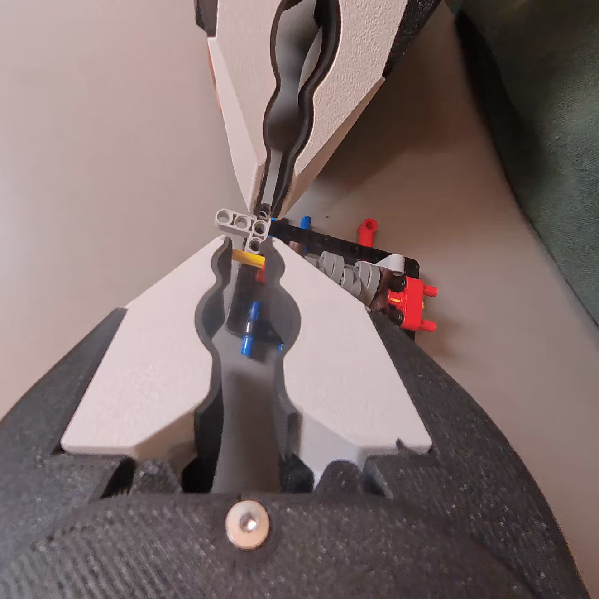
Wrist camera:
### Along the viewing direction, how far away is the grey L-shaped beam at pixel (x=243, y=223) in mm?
154 mm

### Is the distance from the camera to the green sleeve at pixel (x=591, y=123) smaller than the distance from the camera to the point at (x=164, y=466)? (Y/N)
N

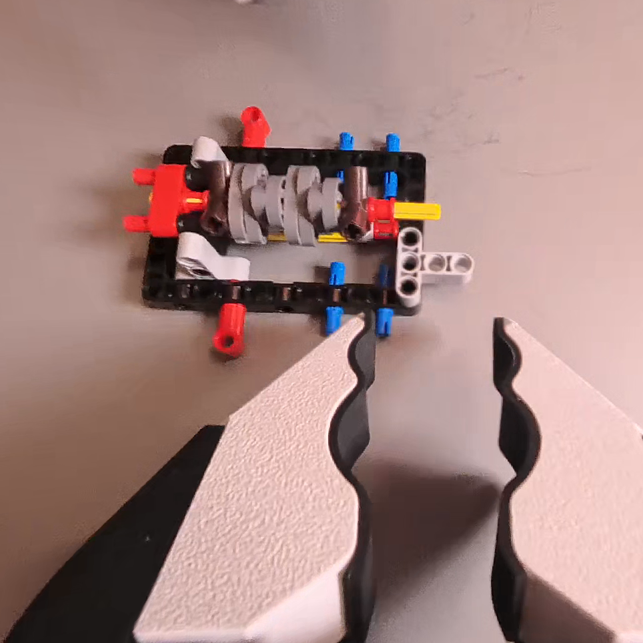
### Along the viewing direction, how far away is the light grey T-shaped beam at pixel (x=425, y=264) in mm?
165 mm

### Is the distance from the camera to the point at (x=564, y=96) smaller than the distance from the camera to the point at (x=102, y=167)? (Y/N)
Y

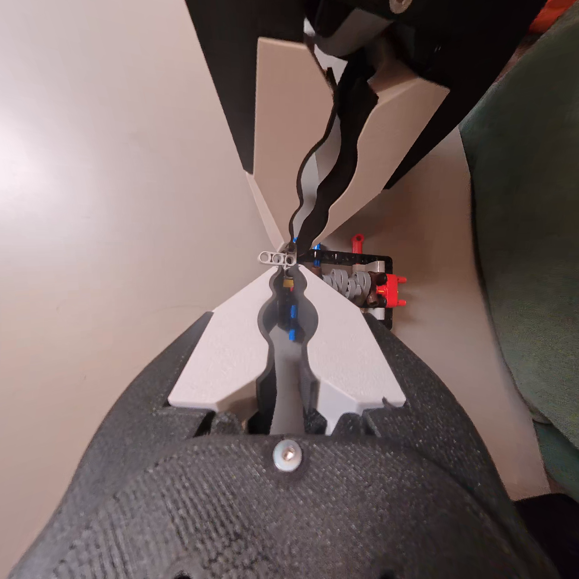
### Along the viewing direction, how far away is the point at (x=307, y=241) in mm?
138 mm

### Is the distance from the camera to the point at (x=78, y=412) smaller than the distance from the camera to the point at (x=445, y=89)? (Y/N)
N

